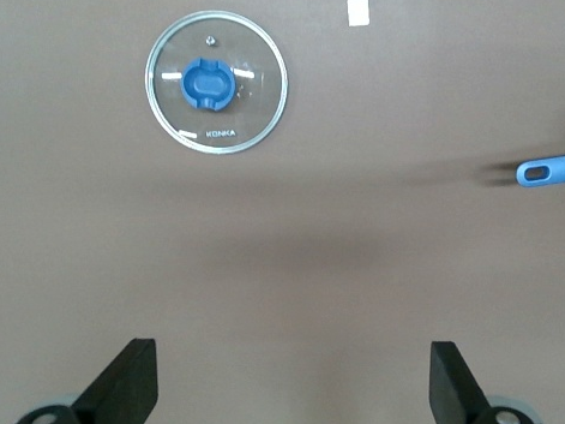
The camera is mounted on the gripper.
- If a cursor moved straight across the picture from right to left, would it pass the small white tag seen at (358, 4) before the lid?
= yes
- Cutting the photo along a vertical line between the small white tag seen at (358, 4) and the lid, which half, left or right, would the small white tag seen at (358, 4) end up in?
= right
